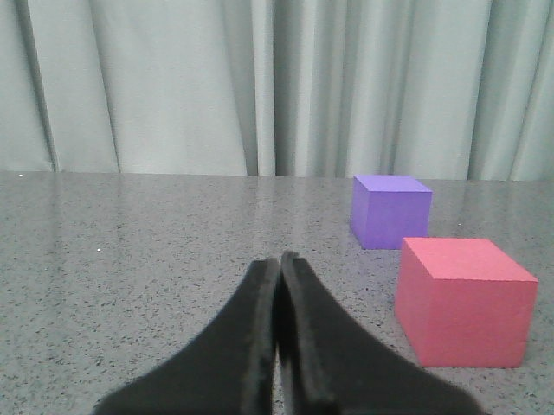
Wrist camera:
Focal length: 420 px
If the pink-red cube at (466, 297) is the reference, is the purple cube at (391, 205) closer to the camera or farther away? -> Farther.
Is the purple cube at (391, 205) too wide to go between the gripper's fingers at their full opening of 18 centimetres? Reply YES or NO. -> NO.
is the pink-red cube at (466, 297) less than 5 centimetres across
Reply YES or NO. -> NO.
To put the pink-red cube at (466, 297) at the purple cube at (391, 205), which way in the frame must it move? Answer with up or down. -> Up.
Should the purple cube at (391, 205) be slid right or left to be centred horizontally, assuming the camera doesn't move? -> Left.
